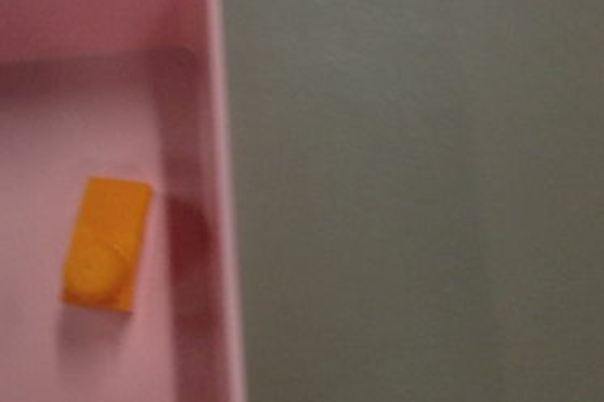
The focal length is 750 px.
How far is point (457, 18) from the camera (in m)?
0.392
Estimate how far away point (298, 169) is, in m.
0.383
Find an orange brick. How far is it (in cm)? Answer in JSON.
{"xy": [101, 266], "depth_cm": 32.1}
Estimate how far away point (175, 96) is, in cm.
39.0
